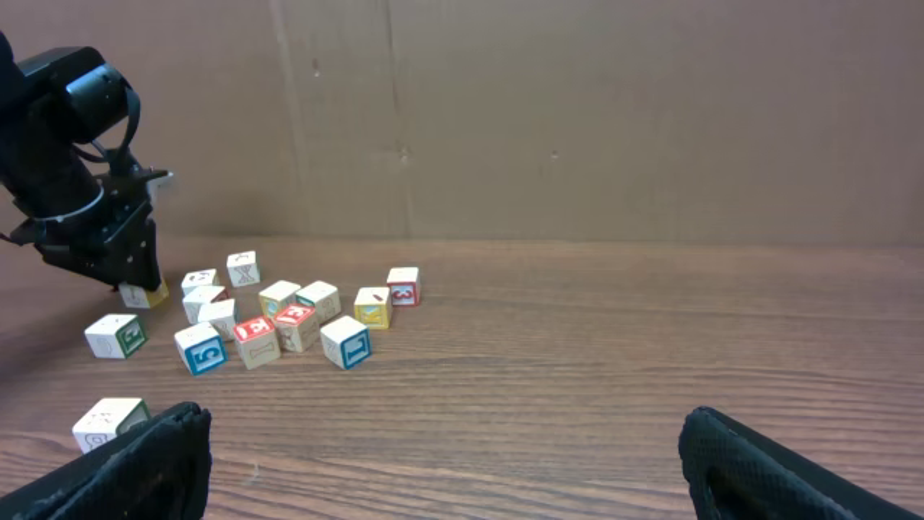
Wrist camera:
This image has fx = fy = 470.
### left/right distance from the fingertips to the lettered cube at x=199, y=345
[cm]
Around 22.4 centimetres to the left.

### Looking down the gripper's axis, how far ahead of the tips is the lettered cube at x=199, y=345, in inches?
10.2 inches along the approach axis.

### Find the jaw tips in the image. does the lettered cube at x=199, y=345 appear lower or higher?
The lettered cube at x=199, y=345 is higher in the image.

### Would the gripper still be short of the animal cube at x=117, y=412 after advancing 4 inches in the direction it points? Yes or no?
yes

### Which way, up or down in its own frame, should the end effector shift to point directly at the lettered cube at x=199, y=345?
Move the gripper down.

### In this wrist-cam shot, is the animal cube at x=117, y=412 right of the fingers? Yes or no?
no

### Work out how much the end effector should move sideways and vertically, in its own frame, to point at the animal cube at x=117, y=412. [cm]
Shift 24.0 centimetres to the left and 16.2 centimetres down.

